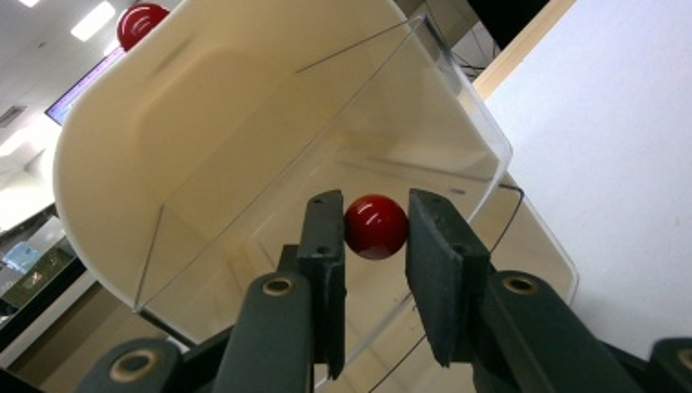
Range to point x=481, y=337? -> Roughly 6.4 centimetres.
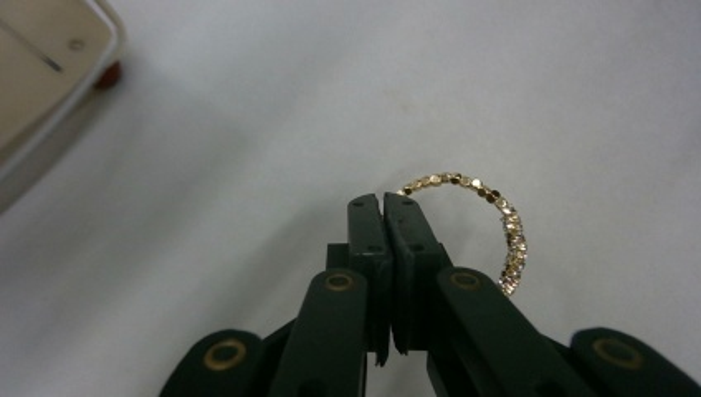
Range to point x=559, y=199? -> Roughly 12.4 centimetres.
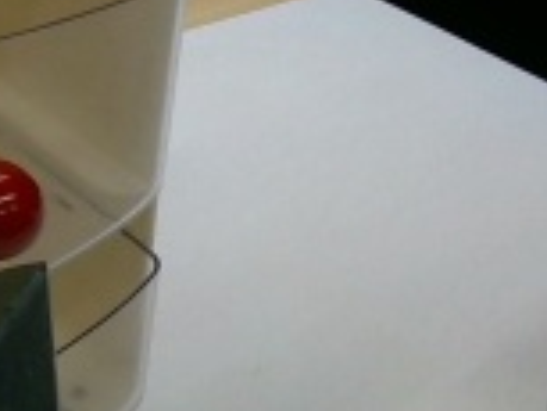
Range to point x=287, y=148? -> Roughly 43.1 centimetres.
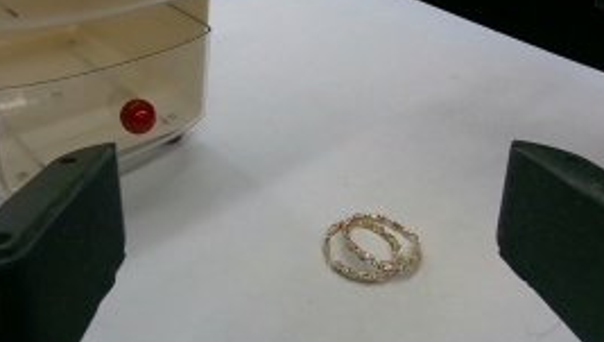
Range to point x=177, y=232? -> Roughly 25.6 centimetres.
